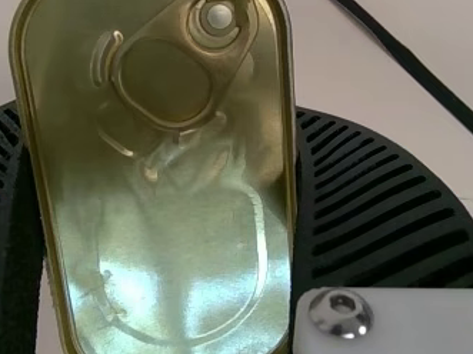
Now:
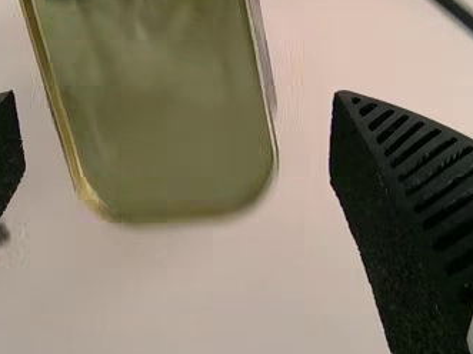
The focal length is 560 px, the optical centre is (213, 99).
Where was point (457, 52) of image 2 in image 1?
[451, 157]
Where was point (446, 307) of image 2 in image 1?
on the gripper
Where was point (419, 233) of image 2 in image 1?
on the gripper
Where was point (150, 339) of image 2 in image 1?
out of view
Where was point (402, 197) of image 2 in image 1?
on the gripper
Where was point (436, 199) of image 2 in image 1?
on the gripper
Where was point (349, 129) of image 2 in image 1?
on the gripper
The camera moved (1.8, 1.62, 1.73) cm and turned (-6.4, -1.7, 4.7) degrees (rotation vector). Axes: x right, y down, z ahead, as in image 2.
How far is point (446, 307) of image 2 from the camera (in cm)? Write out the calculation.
Same point in image 1: it moves with the camera, so can't triangulate
Estimated depth ≈ 7.4 cm
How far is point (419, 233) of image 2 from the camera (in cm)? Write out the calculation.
Same point in image 1: it moves with the camera, so can't triangulate
Estimated depth ≈ 8.7 cm
